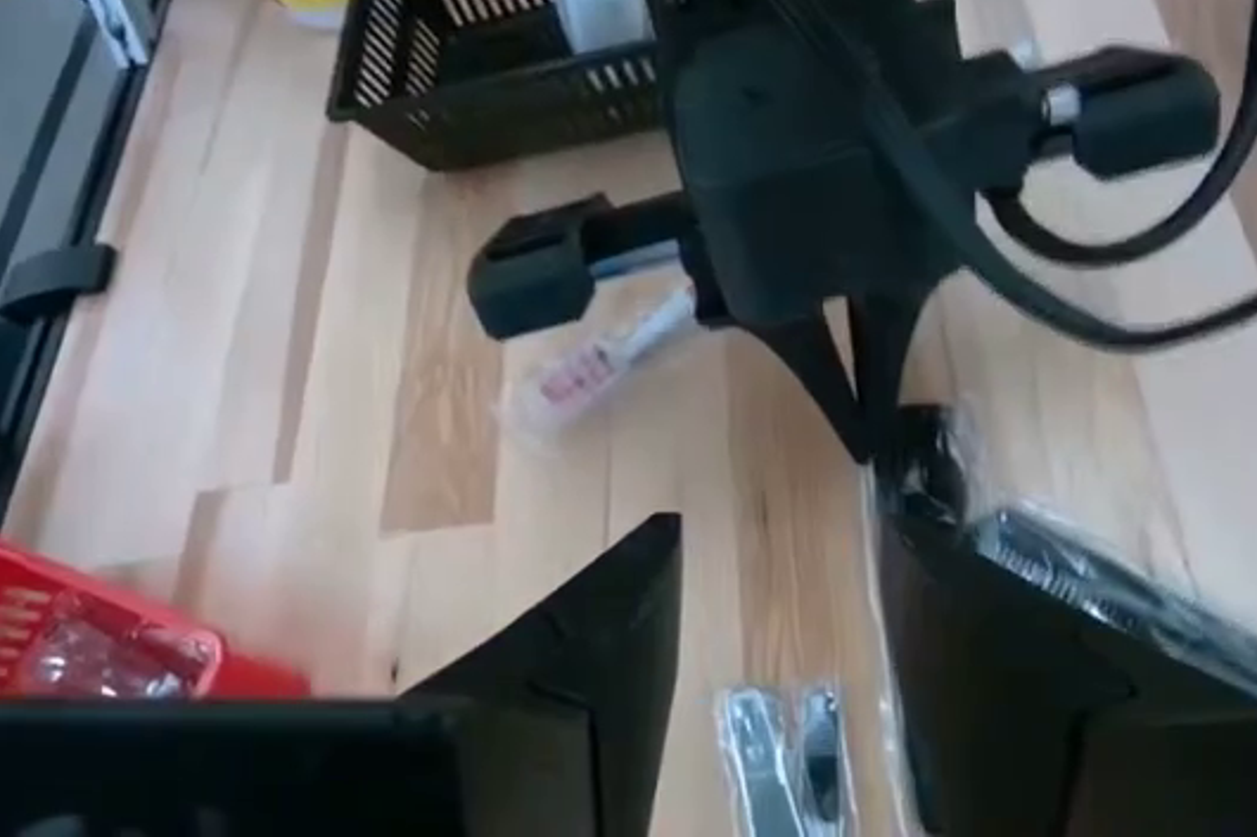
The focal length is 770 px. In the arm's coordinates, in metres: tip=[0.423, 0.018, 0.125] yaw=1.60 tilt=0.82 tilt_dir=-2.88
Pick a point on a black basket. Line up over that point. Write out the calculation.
Black basket: at (511, 91)
Where the gripper would land: (850, 661)
Offset right in the image: about -0.110 m
Offset up in the image: about 0.204 m
Image right, in the arm's axes = (cos(yaw), sin(yaw)) = (cos(1.60), sin(1.60)) = (-0.029, 1.000)
Image up, in the arm's axes = (-sin(yaw), cos(yaw)) = (-1.000, -0.029)
Move = offset right * image right + offset up * image up = -0.110 * (-0.029, 1.000) + 0.204 * (-1.000, -0.029) = (-0.201, -0.116) m
Target = tip + move = (0.423, 0.018) + (-0.201, -0.116) = (0.222, -0.098) m
Distance to move = sqrt((-0.201)^2 + (-0.116)^2) = 0.232 m
Lined up before the move (within 0.02 m)? 0.232 >= 0.02, so no
